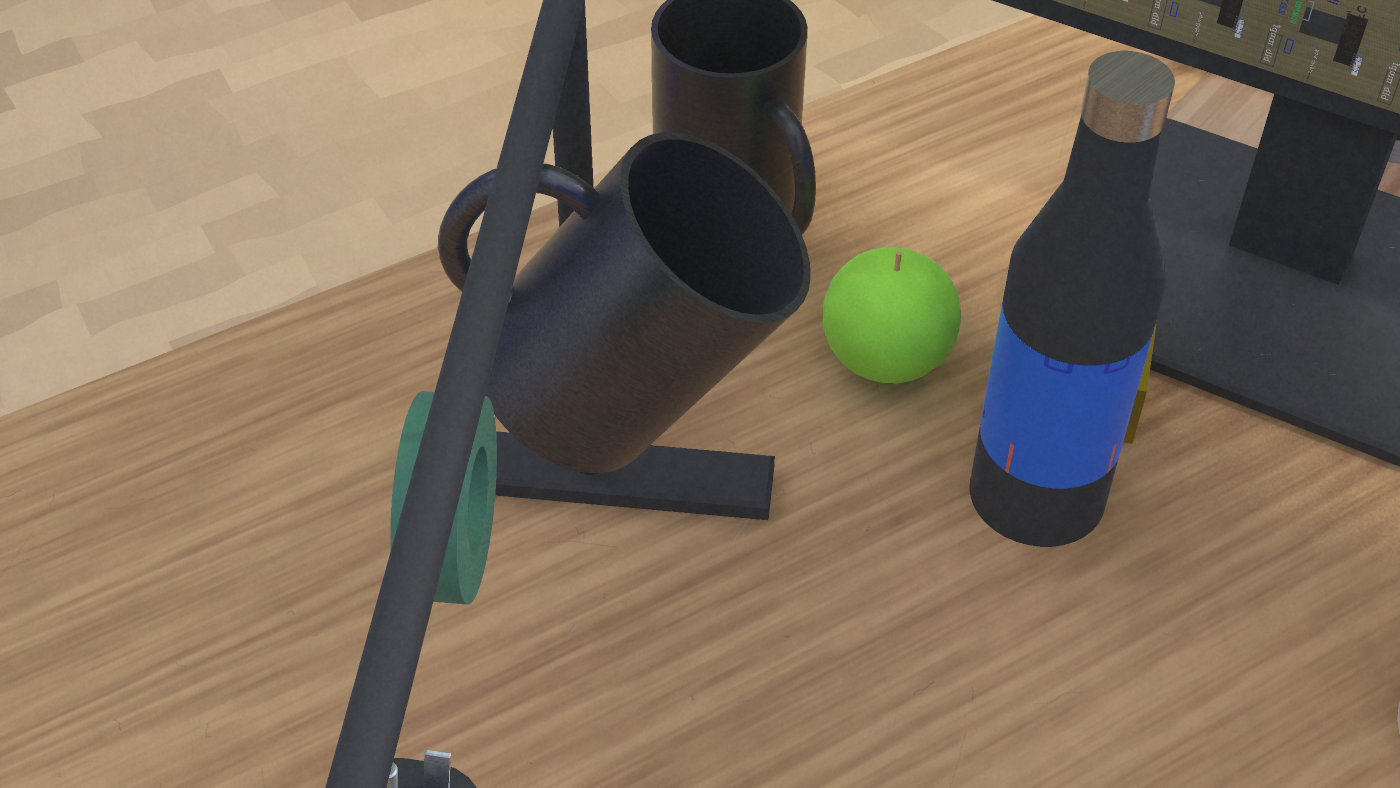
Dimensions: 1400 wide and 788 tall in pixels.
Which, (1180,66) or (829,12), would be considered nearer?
(1180,66)

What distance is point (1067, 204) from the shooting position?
2.254ft

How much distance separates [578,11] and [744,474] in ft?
0.842

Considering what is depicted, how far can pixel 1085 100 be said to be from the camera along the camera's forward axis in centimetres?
65.6

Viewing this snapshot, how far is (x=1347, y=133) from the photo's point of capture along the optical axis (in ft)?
2.747

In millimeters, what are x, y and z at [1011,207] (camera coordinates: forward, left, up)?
(947, -159, 95)

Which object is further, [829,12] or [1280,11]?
[829,12]

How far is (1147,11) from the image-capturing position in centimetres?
83.7

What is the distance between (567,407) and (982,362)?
30.4 centimetres

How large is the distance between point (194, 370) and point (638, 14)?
1.577 m

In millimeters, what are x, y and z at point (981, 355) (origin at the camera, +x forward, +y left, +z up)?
(878, -133, 18)

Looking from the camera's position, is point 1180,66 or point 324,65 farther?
point 324,65

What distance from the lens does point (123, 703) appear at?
29.38 inches

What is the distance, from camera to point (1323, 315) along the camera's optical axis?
88.1 cm

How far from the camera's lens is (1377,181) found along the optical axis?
33.54 inches

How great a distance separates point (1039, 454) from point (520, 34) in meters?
1.685

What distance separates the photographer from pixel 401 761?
47.5 cm
